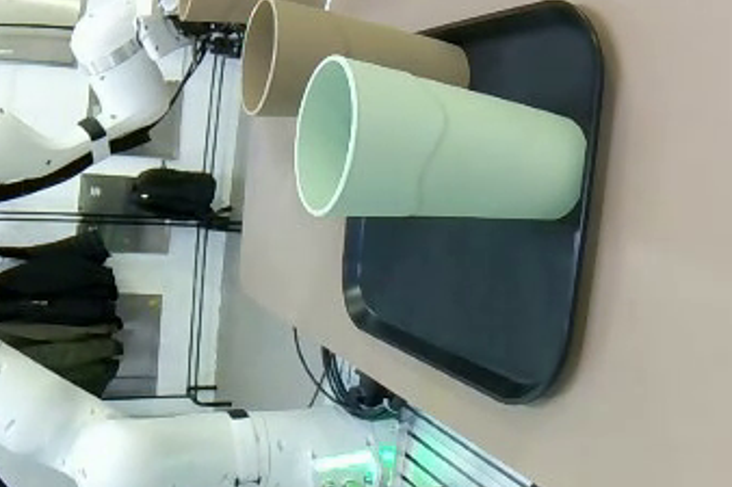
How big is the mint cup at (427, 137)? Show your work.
Physical span ≈ 17.1 cm
Edge pixels: (297, 135), (585, 141)
Span in the image = √((585 - 297)² + (141 - 135)²) = 288 px
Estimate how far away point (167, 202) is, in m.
3.960
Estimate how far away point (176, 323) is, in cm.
438.1
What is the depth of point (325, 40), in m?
0.504
